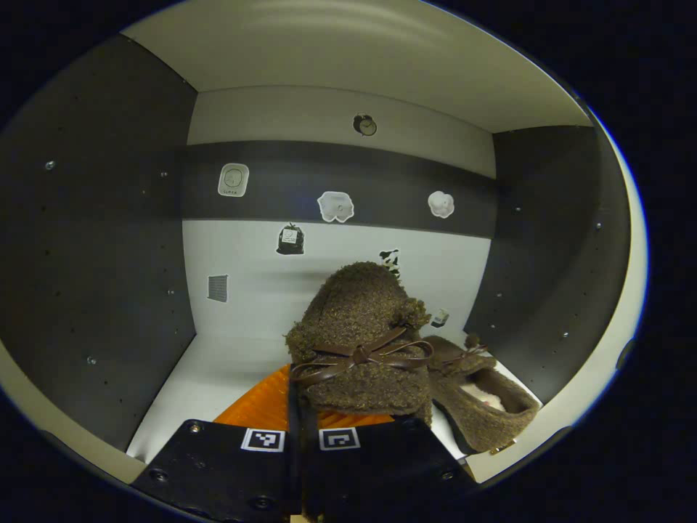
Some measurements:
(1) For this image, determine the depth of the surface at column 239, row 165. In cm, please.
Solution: 21.4 centimetres
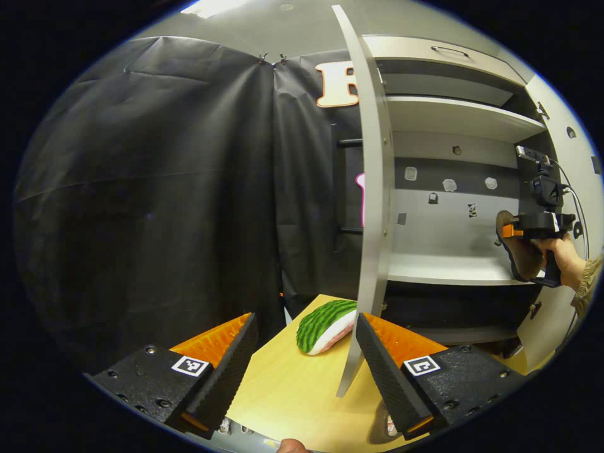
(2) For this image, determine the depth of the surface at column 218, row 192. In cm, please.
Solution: 53.8 centimetres
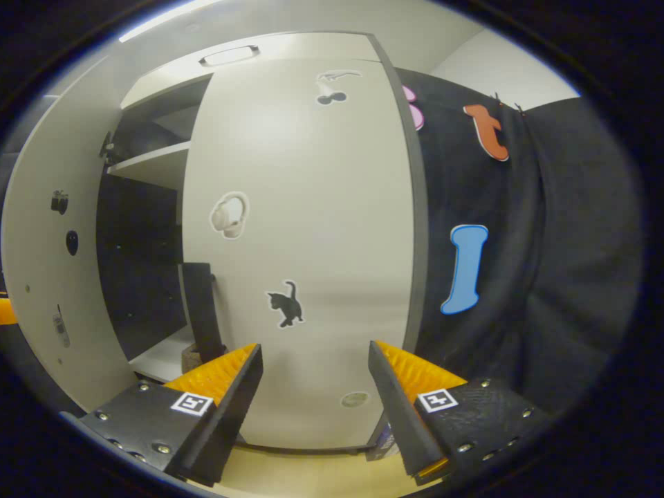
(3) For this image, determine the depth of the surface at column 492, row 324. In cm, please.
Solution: 63.0 centimetres
